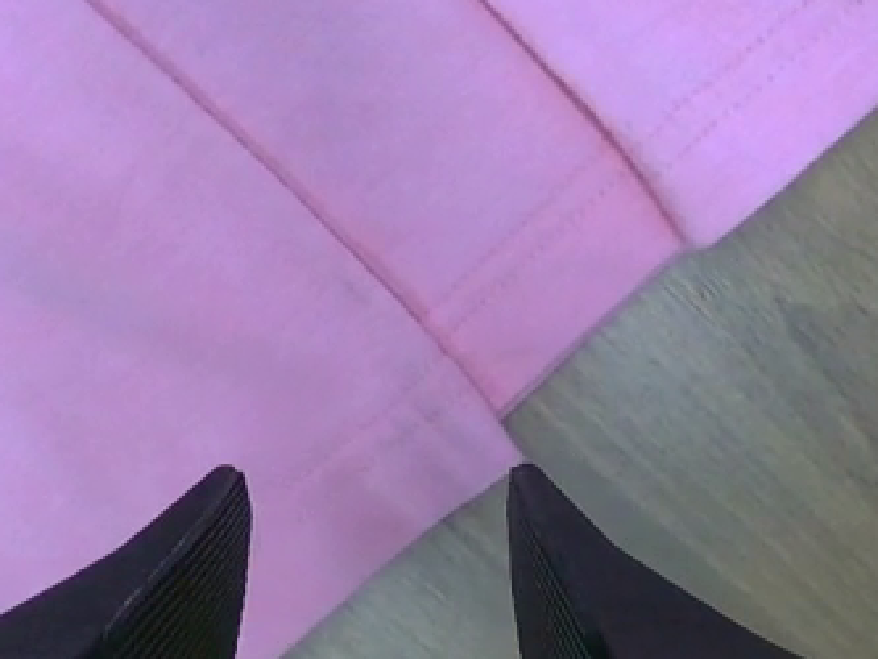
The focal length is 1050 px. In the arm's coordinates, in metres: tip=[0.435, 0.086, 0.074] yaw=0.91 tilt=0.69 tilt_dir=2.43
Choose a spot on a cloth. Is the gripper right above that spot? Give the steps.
Cloth: at (85, 112)
Spot straight below the gripper: (374, 408)
Gap right in the picture ≈ -0.051 m
Gap up in the picture ≈ 0.056 m
Picture right, in the arm's axes = (cos(yaw), sin(yaw)) = (cos(0.91), sin(0.91)) = (0.614, 0.790)
Picture up, in the arm's axes = (-sin(yaw), cos(yaw)) = (-0.790, 0.614)
Move = gap right · picture right + gap up · picture up = -0.051 · (0.614, 0.790) + 0.056 · (-0.790, 0.614) = (-0.076, -0.006) m
Target = tip + move = (0.435, 0.086) + (-0.076, -0.006) = (0.359, 0.080) m
Distance to move = √((-0.076)² + (-0.006)²) = 0.076 m
Lined up (within 0.02 m)? 0.076 ≥ 0.02, so no
